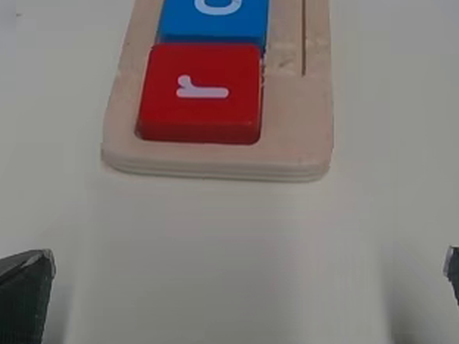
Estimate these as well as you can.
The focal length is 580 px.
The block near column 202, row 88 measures three centimetres across.
